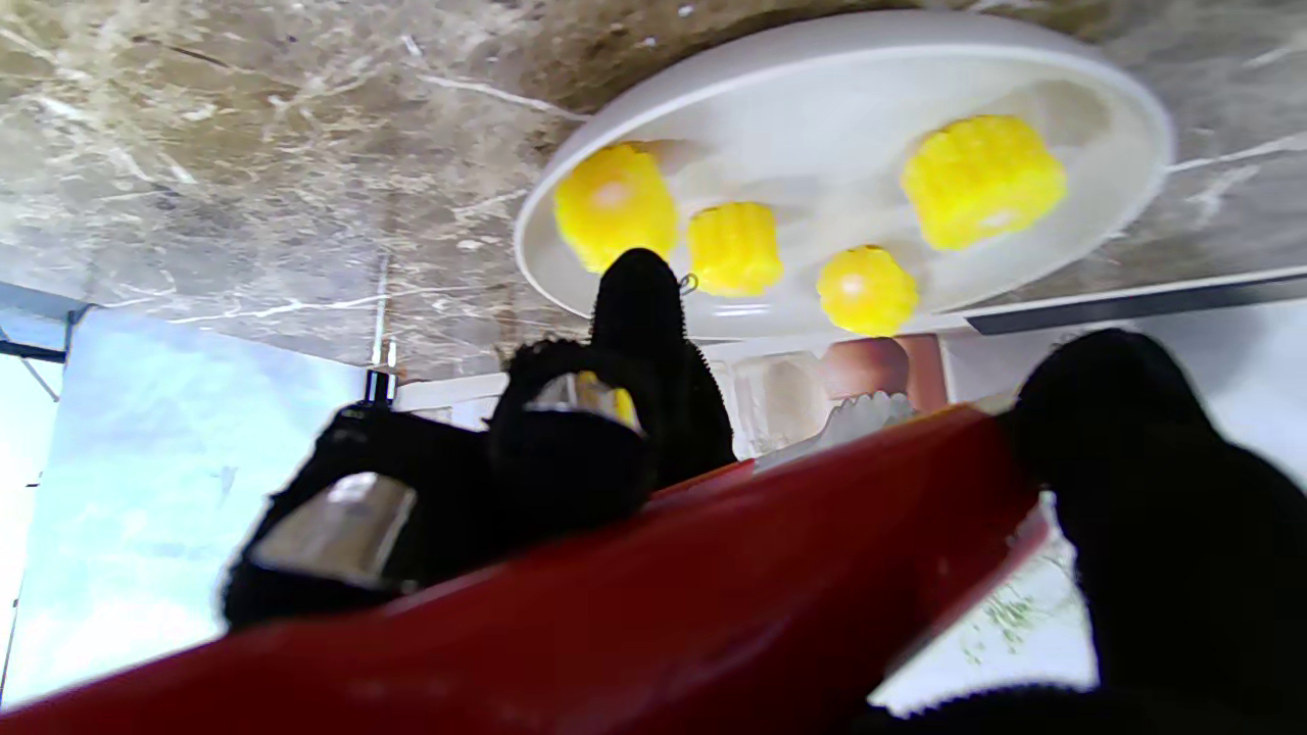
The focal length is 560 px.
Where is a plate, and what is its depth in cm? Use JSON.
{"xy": [782, 124], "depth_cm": 20.8}
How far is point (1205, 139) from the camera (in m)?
0.225
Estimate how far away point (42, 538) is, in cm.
210.9
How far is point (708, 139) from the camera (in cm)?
21.5
